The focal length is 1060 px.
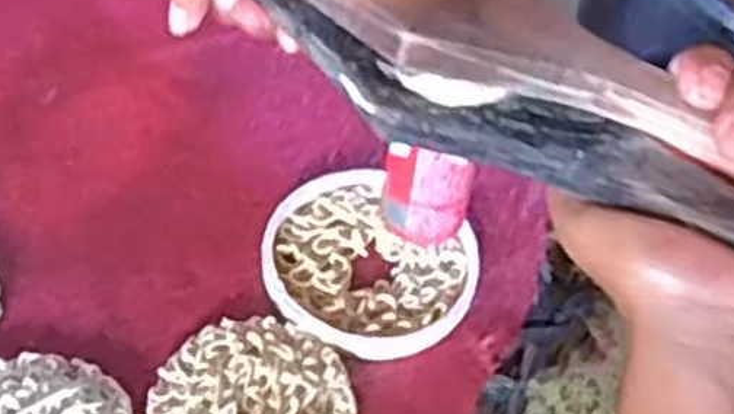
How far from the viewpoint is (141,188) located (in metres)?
0.447

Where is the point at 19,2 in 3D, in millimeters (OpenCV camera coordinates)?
(-169, -99, 505)

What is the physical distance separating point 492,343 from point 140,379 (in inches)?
5.50

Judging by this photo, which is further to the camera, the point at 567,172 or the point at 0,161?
the point at 0,161

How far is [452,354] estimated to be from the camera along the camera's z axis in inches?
16.63

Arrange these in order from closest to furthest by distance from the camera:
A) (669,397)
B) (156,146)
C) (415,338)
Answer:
(669,397) → (415,338) → (156,146)

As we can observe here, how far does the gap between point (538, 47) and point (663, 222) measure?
0.233 feet

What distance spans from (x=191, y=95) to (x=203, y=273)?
0.299 ft

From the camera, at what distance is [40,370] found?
0.392m

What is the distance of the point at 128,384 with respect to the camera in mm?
396

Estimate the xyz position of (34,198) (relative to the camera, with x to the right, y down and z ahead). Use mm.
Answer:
(-142, -4, 441)

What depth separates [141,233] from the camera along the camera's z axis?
438 mm

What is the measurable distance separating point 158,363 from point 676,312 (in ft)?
0.633

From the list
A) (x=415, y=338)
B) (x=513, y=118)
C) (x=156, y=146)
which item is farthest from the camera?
(x=156, y=146)

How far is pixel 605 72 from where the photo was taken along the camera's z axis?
0.357 metres

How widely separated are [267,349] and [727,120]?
0.186 m

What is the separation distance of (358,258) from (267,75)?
0.100 m

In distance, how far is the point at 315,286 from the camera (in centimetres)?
43.0

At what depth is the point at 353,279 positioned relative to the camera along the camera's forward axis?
1.460ft

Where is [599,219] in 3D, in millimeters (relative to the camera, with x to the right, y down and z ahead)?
(76, 4, 352)

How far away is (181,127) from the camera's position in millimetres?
473

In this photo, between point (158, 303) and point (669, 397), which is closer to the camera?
point (669, 397)

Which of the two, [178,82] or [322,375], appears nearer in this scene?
[322,375]
